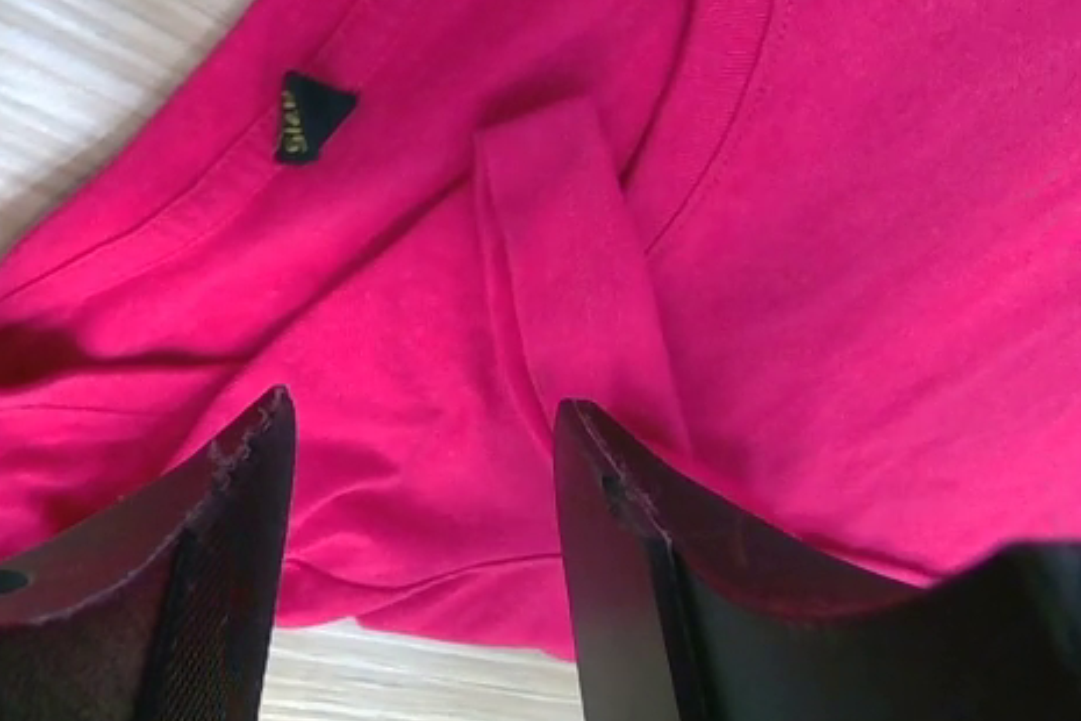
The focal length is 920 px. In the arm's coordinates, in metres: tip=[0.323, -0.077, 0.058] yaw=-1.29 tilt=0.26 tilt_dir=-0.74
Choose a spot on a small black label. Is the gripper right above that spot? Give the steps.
Small black label: pixel (317, 105)
Where the gripper would land: (382, 240)
Offset right in the picture ≈ -0.010 m
Offset up in the picture ≈ 0.034 m
Picture right, in the arm's axes = (cos(yaw), sin(yaw)) = (cos(-1.29), sin(-1.29)) = (0.277, -0.961)
Picture up, in the arm's axes = (-sin(yaw), cos(yaw)) = (0.961, 0.277)
Move = offset right * picture right + offset up * picture up = -0.010 * (0.277, -0.961) + 0.034 * (0.961, 0.277) = (0.030, 0.019) m
Goal = tip + move = (0.323, -0.077) + (0.030, 0.019) = (0.353, -0.058) m
Distance to move = sqrt(0.030^2 + 0.019^2) = 0.036 m
Lined up (within 0.02 m)? 0.036 >= 0.02, so no
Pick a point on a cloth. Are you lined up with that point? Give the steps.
Cloth: pixel (761, 56)
Where the gripper would land: (382, 240)
Offset right in the picture ≈ 0.074 m
Offset up in the picture ≈ 0.032 m
Picture right, in the arm's axes = (cos(yaw), sin(yaw)) = (cos(-1.29), sin(-1.29)) = (0.277, -0.961)
Picture up, in the arm's axes = (-sin(yaw), cos(yaw)) = (0.961, 0.277)
Move = offset right * picture right + offset up * picture up = 0.074 * (0.277, -0.961) + 0.032 * (0.961, 0.277) = (0.051, -0.062) m
Goal = tip + move = (0.323, -0.077) + (0.051, -0.062) = (0.374, -0.139) m
Distance to move = sqrt(0.051^2 + (-0.062)^2) = 0.080 m
Lined up (within 0.02 m)? 0.080 >= 0.02, so no
